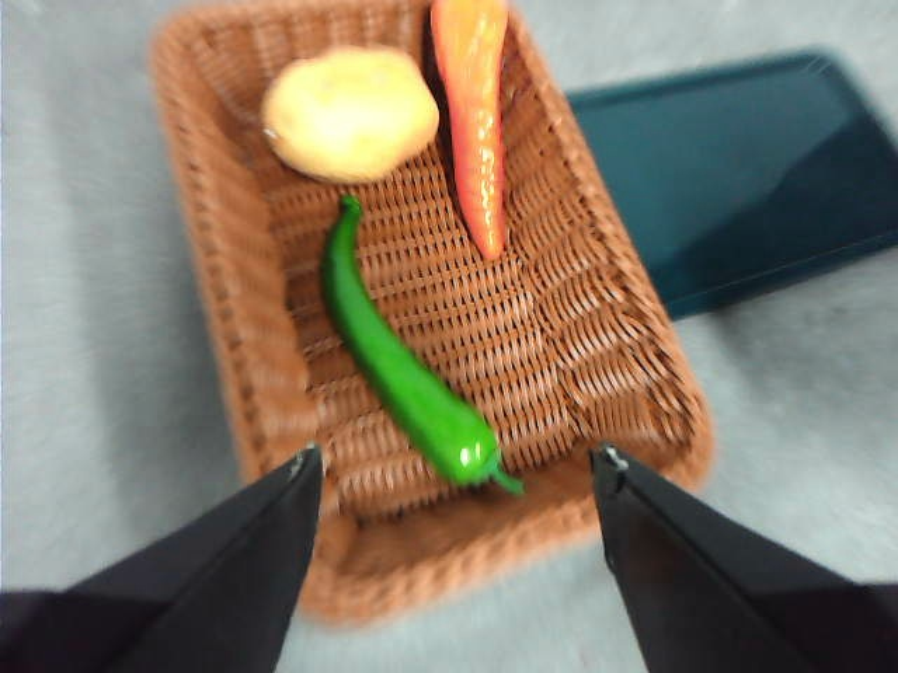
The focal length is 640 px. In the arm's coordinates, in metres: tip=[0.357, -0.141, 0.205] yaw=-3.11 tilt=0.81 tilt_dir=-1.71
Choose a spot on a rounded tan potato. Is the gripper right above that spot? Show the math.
Rounded tan potato: pixel (350, 114)
Going straight down, the gripper lands at: (400, 547)
Error right in the picture ~ -0.033 m
Error up in the picture ~ 0.192 m
Picture right, in the arm's axes = (cos(yaw), sin(yaw)) = (cos(-3.11), sin(-3.11)) = (-1.000, -0.032)
Picture up, in the arm's axes = (-sin(yaw), cos(yaw)) = (0.032, -1.000)
Move = error right * picture right + error up * picture up = -0.033 * (-1.000, -0.032) + 0.192 * (0.032, -1.000) = (0.039, -0.191) m
New position = tip + move = (0.357, -0.141) + (0.039, -0.191) = (0.396, -0.332) m
Length of the move = sqrt(0.039**2 + (-0.191)**2) = 0.195 m
Lined up (within 0.02 m)? 0.195 >= 0.02, so no
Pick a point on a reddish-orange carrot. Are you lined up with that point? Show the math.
Reddish-orange carrot: pixel (474, 105)
Going straight down, the gripper lands at: (400, 547)
Error right in the picture ~ 0.029 m
Error up in the picture ~ 0.217 m
Picture right, in the arm's axes = (cos(yaw), sin(yaw)) = (cos(-3.11), sin(-3.11)) = (-1.000, -0.032)
Picture up, in the arm's axes = (-sin(yaw), cos(yaw)) = (0.032, -1.000)
Move = error right * picture right + error up * picture up = 0.029 * (-1.000, -0.032) + 0.217 * (0.032, -1.000) = (-0.022, -0.218) m
New position = tip + move = (0.357, -0.141) + (-0.022, -0.218) = (0.335, -0.359) m
Length of the move = sqrt((-0.022)**2 + (-0.218)**2) = 0.219 m
Lined up (within 0.02 m)? 0.219 >= 0.02, so no
